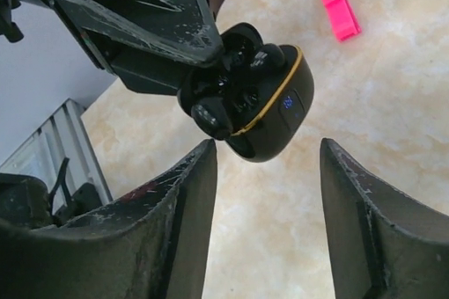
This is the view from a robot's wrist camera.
The width across the tiny black earbud at (209, 114) works out to 13 millimeters.
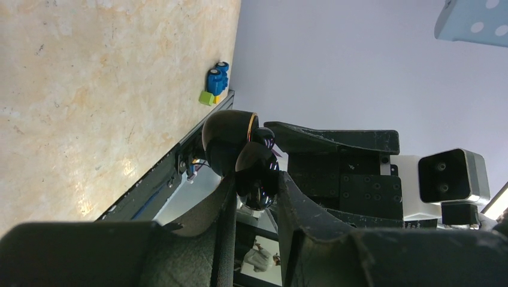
The width across the glossy black earbud at (256, 174) works out to 22 millimeters.
